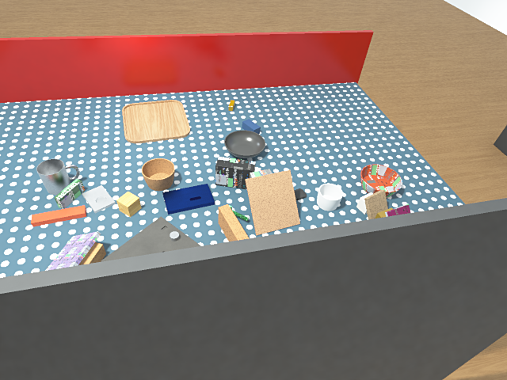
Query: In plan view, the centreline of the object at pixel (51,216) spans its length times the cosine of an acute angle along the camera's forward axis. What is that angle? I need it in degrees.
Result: 66 degrees.
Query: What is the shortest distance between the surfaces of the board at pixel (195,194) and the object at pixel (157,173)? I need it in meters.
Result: 0.016 m.
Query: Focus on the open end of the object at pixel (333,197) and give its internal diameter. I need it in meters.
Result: 0.070 m.
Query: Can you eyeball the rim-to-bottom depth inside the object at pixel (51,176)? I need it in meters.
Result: 0.076 m.
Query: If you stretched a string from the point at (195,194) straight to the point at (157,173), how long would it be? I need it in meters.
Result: 0.164 m.
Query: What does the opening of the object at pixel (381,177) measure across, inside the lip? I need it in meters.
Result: 0.131 m.
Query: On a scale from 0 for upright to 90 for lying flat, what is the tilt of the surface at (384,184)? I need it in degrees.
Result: 90 degrees.
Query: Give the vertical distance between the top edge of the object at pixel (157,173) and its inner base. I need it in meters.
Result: 0.053 m.
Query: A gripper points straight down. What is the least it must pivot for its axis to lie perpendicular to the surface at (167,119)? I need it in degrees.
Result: 0 degrees.
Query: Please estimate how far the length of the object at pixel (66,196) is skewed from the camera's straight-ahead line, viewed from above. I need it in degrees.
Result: 19 degrees.
